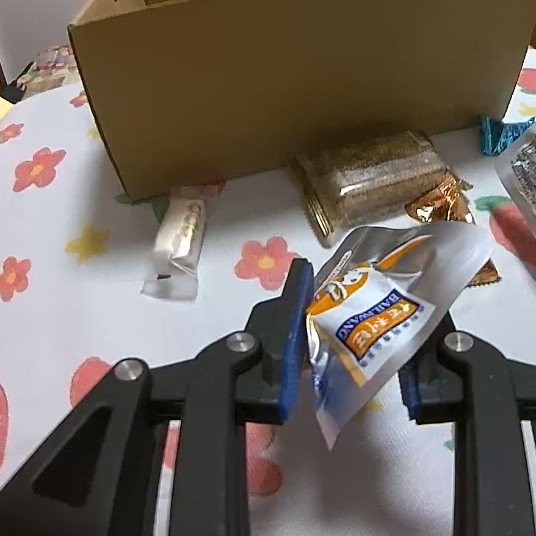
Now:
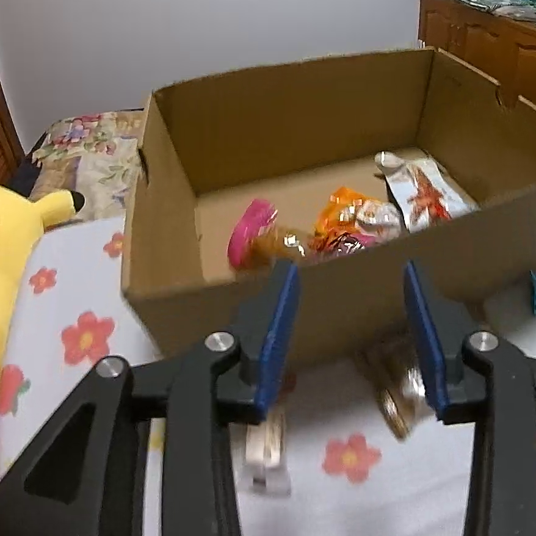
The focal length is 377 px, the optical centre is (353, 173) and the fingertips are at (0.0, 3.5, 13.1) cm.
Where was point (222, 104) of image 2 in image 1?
out of view
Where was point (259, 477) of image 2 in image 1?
[164, 273]
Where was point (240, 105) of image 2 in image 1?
out of view
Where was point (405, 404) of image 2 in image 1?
[331, 205]
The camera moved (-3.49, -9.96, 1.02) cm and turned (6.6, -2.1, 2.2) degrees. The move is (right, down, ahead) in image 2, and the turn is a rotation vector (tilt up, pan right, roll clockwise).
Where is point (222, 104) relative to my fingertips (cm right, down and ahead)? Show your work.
Match in image 1: out of view, so can't triangulate
Estimated depth ~ 33.5 cm
Right of the camera ~ -12.4 cm
Down from the camera ~ -6.6 cm
Offset = (right, down, depth) - fingertips = (-12.4, -6.6, 33.5) - (0.0, 3.5, 13.1) = (-12.4, -10.1, 20.4) cm
Between the fingers? no
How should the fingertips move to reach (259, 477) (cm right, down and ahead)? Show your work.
Match in image 1: (164, 273)
Lens distortion: too large to triangulate
Estimated depth ~ 15.9 cm
Right of the camera ~ -5.5 cm
Down from the camera ~ 17.5 cm
Offset = (right, down, depth) - fingertips = (-5.5, 17.5, 15.9) - (0.0, 3.5, 13.1) = (-5.5, 14.0, 2.8) cm
Between the fingers? no
